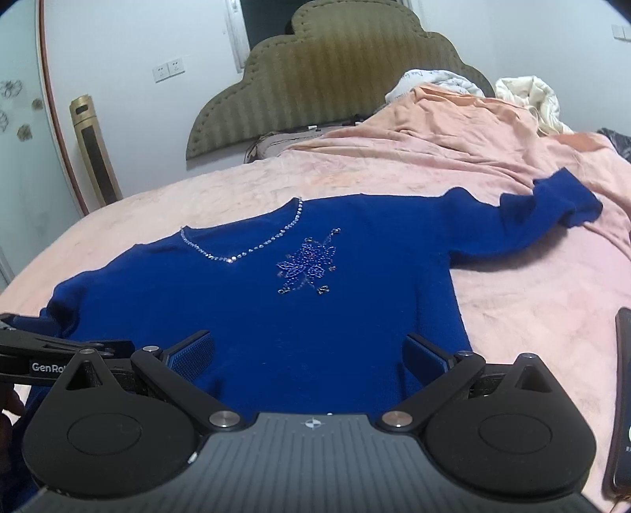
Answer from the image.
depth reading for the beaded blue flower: 11 inches
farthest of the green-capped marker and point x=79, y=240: not visible
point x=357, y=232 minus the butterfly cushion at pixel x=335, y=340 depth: butterfly cushion not visible
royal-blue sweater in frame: yes
